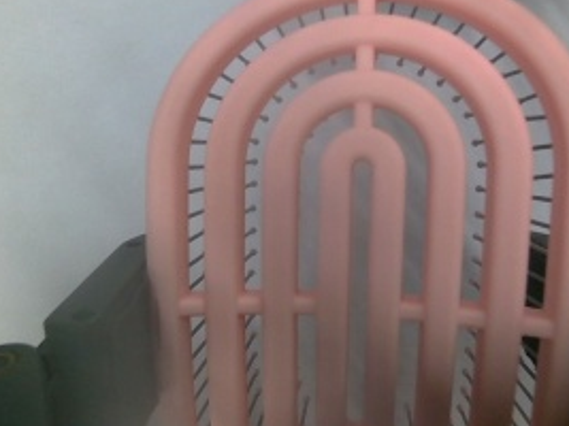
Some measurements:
> Which of these is closer to the viewer: the surface at 22,156 or the surface at 497,305?
The surface at 497,305
> What's the z-distance of the surface at 199,71 from the camera?
0.080 m
> Please compare the surface at 561,277 and the surface at 101,182 and say which is nearer to the camera.
The surface at 561,277
> Compute the norm of the vector from the surface at 101,182 to the surface at 199,71.
0.076 m
> What's the depth of the surface at 433,120 in this frame?
0.071 m
